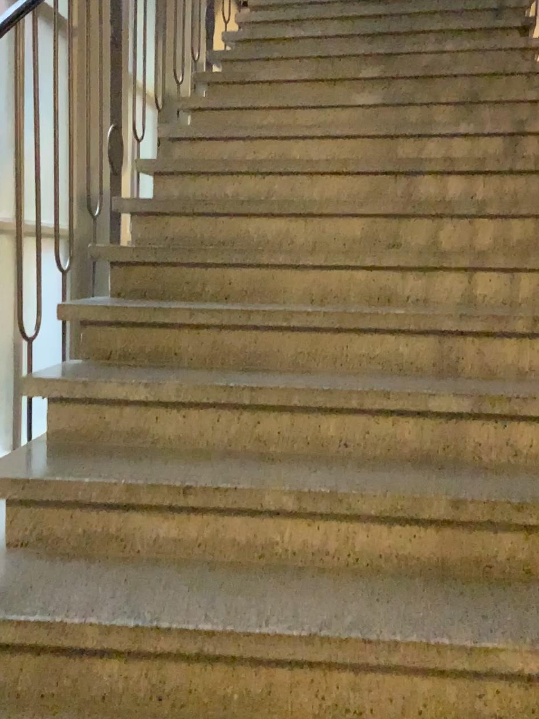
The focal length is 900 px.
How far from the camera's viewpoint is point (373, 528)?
72.7 inches

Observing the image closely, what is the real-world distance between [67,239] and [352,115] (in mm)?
1650

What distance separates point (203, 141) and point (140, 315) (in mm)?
1263

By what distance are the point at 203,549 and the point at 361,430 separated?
468mm

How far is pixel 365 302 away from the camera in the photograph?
253cm

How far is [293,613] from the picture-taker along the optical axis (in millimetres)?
1648

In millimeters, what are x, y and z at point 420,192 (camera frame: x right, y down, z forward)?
(527, -584, 3145)

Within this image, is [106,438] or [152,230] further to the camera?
[152,230]

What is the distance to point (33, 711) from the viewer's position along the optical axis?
5.16 feet

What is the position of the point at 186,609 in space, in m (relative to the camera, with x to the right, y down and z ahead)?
(-0.15, 0.45, 1.65)

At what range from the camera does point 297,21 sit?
4.77 meters

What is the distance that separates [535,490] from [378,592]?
1.39ft

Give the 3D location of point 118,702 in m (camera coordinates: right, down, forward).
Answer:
(-0.26, 0.59, 1.59)

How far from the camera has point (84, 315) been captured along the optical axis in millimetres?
2526

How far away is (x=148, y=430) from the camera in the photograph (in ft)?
6.98

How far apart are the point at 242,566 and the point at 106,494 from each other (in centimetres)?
32

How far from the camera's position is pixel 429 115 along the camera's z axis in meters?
3.69

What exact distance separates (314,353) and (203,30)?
2.62m

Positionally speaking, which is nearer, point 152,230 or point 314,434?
point 314,434

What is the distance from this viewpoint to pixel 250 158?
3386mm
